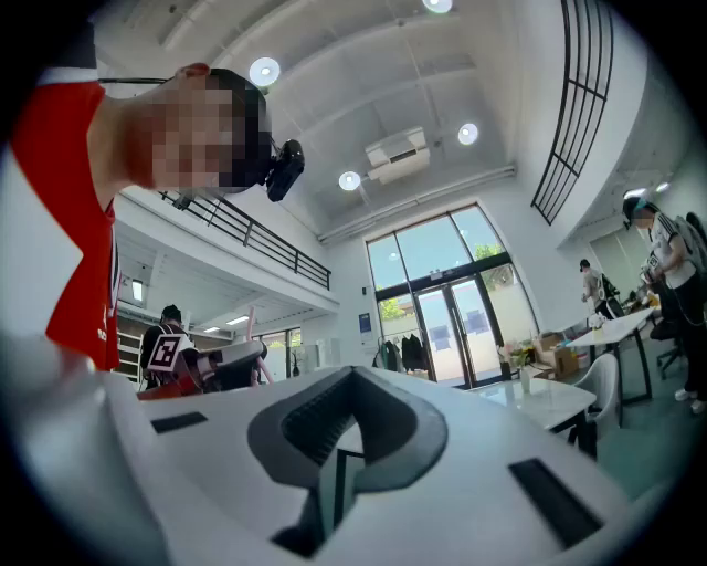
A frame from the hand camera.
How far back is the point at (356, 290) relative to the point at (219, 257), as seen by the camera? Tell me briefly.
About 2.17 metres.
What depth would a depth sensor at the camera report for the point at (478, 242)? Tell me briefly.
It's about 3.59 metres away.
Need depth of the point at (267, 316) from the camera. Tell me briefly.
I'd estimate 4.73 metres.
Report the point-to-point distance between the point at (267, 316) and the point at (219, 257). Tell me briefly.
I'd say 3.04 metres.
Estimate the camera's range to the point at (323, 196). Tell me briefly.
It's about 4.72 metres away.
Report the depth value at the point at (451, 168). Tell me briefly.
I'd estimate 4.01 metres.
